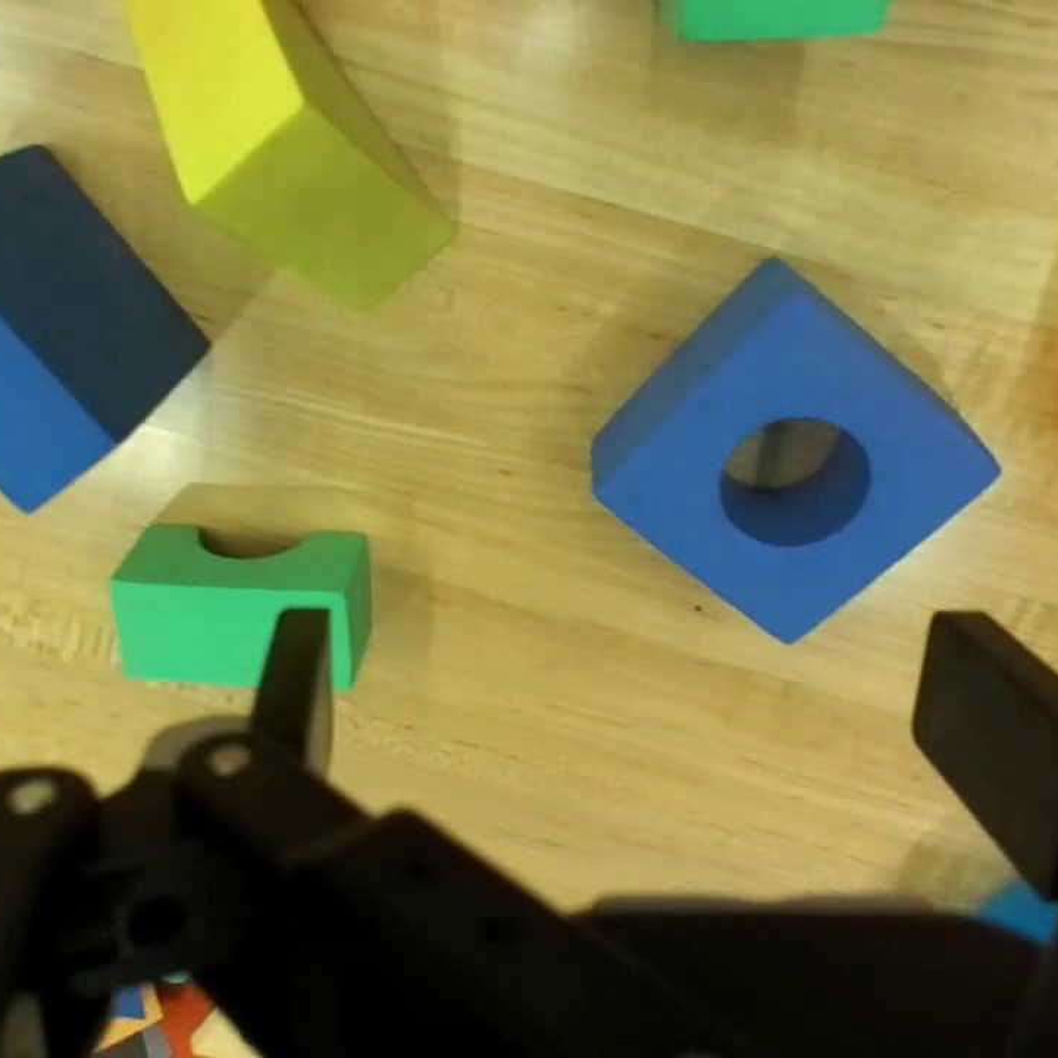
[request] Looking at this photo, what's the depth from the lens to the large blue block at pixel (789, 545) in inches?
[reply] Approx. 11.7 inches
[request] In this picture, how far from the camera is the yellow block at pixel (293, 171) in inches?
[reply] Approx. 10.1 inches
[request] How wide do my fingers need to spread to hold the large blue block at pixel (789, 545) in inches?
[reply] Approx. 3.3 inches
